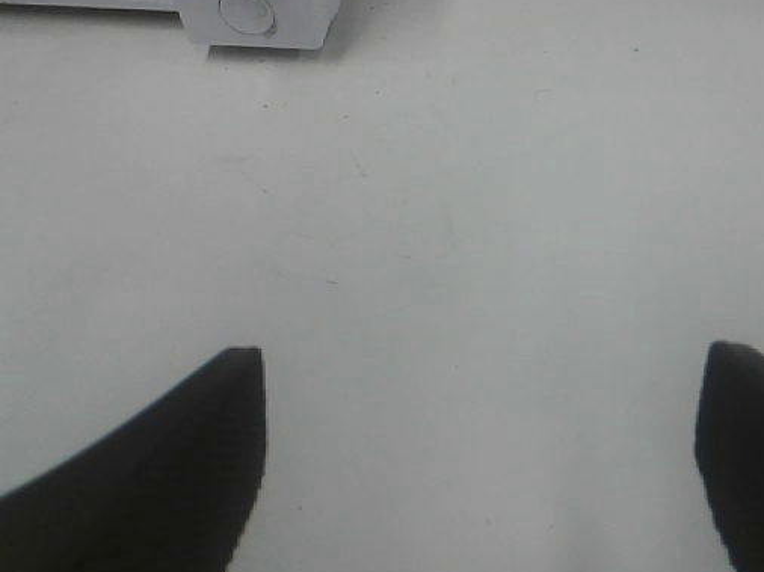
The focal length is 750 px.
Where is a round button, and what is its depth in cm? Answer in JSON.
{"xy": [246, 12], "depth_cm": 49.8}
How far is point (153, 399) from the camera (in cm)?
37.6
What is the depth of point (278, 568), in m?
0.329
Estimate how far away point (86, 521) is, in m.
0.071
